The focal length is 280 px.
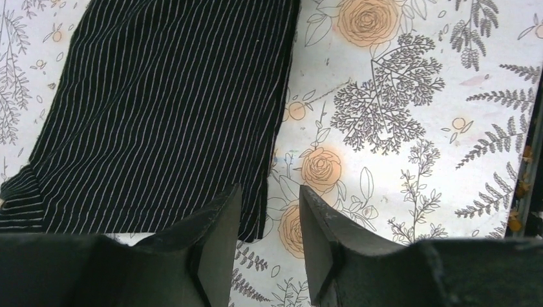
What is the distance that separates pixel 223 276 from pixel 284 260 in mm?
94

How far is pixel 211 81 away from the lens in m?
0.199

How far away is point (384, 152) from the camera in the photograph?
7.05 inches

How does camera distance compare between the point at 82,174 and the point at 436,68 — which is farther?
the point at 82,174

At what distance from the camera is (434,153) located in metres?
0.174

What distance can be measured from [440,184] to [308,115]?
0.309ft

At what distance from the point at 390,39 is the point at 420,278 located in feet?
0.608

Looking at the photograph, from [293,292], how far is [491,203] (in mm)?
136

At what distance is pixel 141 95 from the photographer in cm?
20.6

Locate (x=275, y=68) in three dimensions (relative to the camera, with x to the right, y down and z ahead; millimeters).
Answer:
(2, -59, 194)

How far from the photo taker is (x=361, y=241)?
0.246 feet

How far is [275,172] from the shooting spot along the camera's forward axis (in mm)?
190

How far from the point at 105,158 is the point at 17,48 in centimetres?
13.2

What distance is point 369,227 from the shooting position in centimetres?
17.7

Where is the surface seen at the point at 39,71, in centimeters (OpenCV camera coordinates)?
(-19.2, -6.8, 23.0)

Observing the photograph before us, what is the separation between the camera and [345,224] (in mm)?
91

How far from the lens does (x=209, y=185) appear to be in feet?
0.642

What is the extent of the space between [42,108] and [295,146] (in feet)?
0.690

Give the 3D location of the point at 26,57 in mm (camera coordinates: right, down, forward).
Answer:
(-205, -80, 233)

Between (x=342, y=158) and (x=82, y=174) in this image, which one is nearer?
(x=342, y=158)

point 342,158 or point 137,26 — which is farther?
point 137,26
